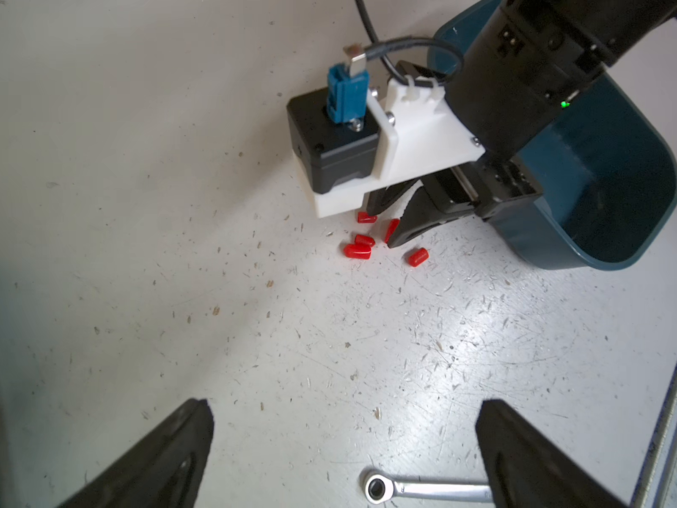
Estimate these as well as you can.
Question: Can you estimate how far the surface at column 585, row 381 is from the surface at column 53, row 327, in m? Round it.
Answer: 0.45

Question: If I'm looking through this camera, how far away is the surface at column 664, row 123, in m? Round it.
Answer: 0.35

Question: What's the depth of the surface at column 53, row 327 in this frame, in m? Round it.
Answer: 0.21

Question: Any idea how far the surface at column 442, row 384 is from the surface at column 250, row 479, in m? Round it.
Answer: 0.16

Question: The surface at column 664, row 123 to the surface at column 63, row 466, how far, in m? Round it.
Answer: 0.69

